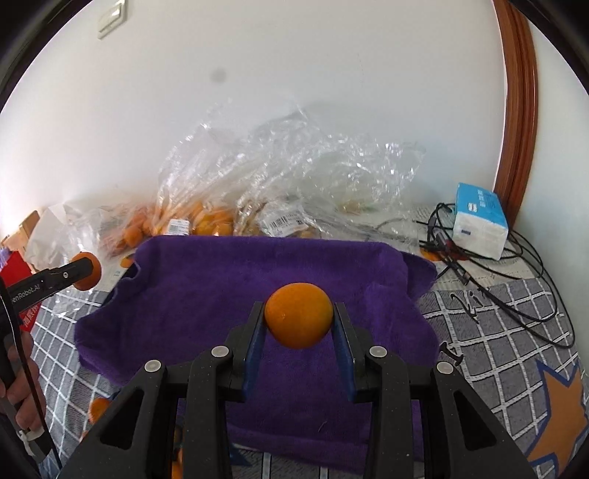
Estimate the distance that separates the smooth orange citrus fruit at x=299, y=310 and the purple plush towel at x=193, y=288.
20.0cm
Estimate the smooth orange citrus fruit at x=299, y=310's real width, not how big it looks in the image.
3.2cm
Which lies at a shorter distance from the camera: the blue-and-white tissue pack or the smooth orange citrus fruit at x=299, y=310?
The smooth orange citrus fruit
